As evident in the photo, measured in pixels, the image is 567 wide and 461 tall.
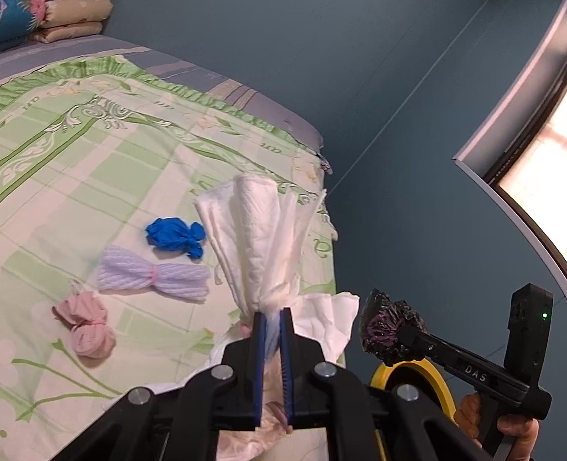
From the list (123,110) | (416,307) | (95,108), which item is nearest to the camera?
(95,108)

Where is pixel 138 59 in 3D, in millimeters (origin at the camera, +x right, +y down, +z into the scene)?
(-718, -904, 1016)

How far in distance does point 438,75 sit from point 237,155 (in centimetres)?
136.5

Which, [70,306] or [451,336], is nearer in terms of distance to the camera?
[70,306]

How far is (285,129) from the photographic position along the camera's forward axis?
3.771 ft

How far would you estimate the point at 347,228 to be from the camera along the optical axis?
54.92 inches

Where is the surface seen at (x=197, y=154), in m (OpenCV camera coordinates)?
(-0.198, -0.181, 0.582)

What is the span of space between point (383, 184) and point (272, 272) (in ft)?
4.197

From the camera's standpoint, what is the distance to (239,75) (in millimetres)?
1449

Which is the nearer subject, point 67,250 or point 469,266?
point 67,250

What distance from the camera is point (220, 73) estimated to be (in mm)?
1444

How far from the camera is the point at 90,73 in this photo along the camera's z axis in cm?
63.3

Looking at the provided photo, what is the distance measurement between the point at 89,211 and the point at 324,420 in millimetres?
424

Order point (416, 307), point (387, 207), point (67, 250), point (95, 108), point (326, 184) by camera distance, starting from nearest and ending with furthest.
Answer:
point (67, 250)
point (95, 108)
point (416, 307)
point (387, 207)
point (326, 184)

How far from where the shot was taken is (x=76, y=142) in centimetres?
40.6

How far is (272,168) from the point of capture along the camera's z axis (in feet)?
2.443

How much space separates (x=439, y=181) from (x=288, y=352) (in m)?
1.026

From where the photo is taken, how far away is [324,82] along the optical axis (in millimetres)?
1442

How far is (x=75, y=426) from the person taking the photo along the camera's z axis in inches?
5.48

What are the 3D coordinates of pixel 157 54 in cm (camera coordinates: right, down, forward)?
(-73.3, -108.4, 122.1)

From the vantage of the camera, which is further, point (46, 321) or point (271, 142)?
point (271, 142)

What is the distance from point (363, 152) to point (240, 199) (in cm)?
172.7

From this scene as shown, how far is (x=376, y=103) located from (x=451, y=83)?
538 mm
